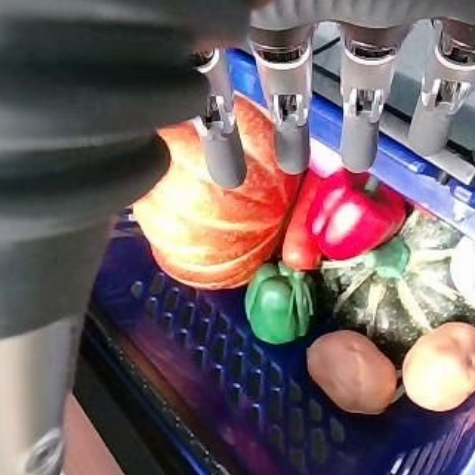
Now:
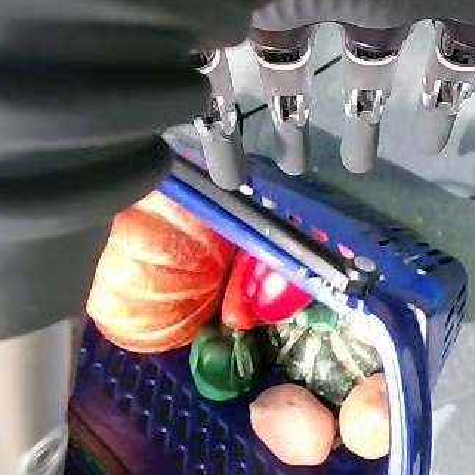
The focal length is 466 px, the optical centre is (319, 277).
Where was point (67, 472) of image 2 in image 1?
[122, 399]
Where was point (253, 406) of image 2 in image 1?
[310, 350]
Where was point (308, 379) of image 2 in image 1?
[369, 327]
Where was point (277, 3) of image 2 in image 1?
on the gripper
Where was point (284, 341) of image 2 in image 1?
[345, 286]
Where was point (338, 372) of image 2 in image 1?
[402, 320]
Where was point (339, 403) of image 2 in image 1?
[402, 353]
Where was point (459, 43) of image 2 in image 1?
on the gripper
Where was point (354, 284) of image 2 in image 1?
out of view
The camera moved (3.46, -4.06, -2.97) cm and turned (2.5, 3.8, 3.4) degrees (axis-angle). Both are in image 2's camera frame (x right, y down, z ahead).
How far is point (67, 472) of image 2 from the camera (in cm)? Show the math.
Same point in image 1: (122, 399)
Lens distortion: small
Without the rotation = (122, 399) rotated by (-2.5, -3.8, -3.4) degrees = (90, 438)
Shift in y = 438 - 472 = -34 px
Pixels from centre = 438 - 277 = 161 px
Depth = (focal length * move down - pixels from centre * move ahead) / shift = (466 * (-4.06) - 161 * (-2.97)) / (-34) = (-1891.96 - (-478.17)) / (-34) = -1413.79 / (-34) = 41.6 cm
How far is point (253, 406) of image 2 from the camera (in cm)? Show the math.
Same point in image 1: (310, 350)
Lens distortion: small
Without the rotation = (310, 350) rotated by (-2.5, -3.8, -3.4) degrees = (284, 373)
Shift in y = 373 - 406 = -33 px
Pixels from centre = 373 - 277 = 96 px
Depth = (focal length * move down - pixels from centre * move ahead) / shift = (466 * (-4.06) - 96 * (-2.97)) / (-33) = (-1891.96 - (-285.12)) / (-33) = -1606.84 / (-33) = 48.7 cm
